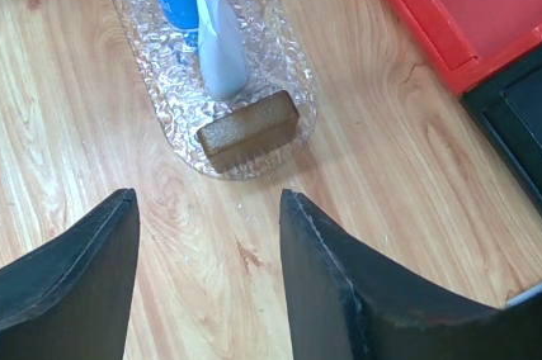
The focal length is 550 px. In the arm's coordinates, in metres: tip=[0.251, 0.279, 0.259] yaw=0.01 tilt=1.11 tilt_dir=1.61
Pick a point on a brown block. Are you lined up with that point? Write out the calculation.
Brown block: pixel (253, 131)
Where the gripper would land if lowered straight down: (224, 243)
Error right in the image ≈ 0.021 m
Error up in the image ≈ 0.060 m
Image right, in the arm's axes = (cos(yaw), sin(yaw)) = (cos(0.01), sin(0.01)) = (1.000, 0.010)
Image up, in the arm's axes = (-sin(yaw), cos(yaw)) = (-0.010, 1.000)
Move = error right × image right + error up × image up = 0.021 × (1.000, 0.010) + 0.060 × (-0.010, 1.000) = (0.020, 0.060) m
New position = tip + move = (0.251, 0.279) + (0.020, 0.060) = (0.271, 0.339) m
Length of the move = √(0.020² + 0.060²) = 0.063 m
Lined up (within 0.02 m)? 0.063 ≥ 0.02, so no
